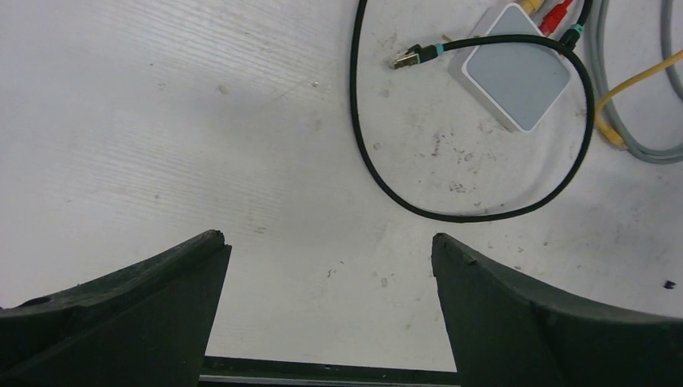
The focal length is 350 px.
A string stretched from the surface at x=99, y=17 to the switch located at x=519, y=73 would measure 0.33m.
A string stretched from the loose yellow plug located at x=610, y=133 to the surface at x=449, y=359 would measure 0.32m.
A string stretched from the surface at x=385, y=136 to the surface at x=212, y=143 would measure 0.15m.
A string stretched from the surface at x=413, y=267 to the surface at x=353, y=206 would measure 0.10m.
From the lens, the surface at x=449, y=359 is about 0.43m away.
Comparing the loose yellow plug located at x=610, y=133 with the surface at x=212, y=143, the object at greater depth is the loose yellow plug located at x=610, y=133.
The camera sees the switch located at x=519, y=73 at a depth of 0.31m.
The camera's distance to the surface at x=385, y=136 comes out to 0.32m.
